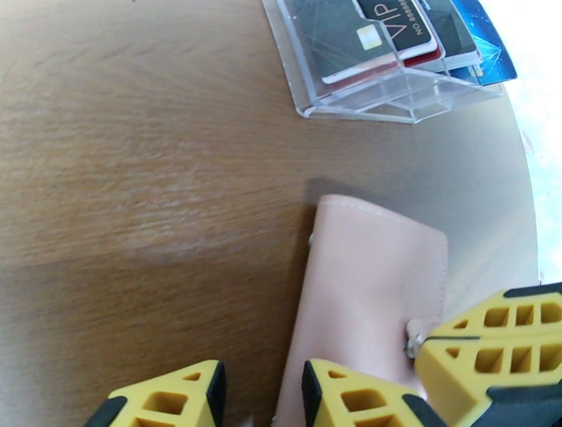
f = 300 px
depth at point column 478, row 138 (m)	0.219
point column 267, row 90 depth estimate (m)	0.111
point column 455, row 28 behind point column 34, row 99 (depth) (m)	0.023
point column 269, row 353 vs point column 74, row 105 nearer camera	point column 74, row 105
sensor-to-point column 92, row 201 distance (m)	0.078
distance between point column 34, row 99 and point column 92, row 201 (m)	0.045
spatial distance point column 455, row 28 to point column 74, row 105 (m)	0.160
